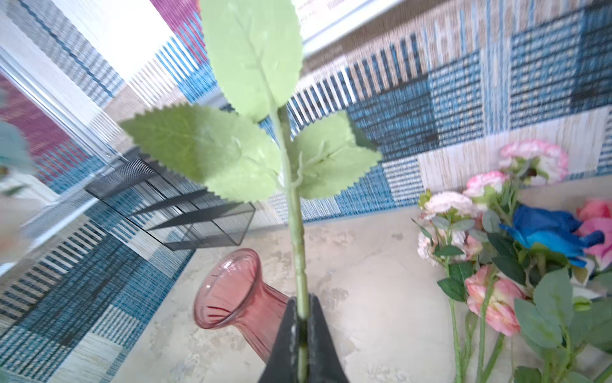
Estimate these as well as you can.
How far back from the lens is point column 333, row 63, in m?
That's 0.380 meters.

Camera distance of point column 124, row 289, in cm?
68.6 centimeters, roughly.

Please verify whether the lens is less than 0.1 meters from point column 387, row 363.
no

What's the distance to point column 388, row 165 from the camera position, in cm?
It's about 47.5 centimeters away.

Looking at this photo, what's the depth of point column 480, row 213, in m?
It's about 0.351 meters away.

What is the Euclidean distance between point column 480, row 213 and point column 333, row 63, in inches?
About 13.5 inches, straight-line.

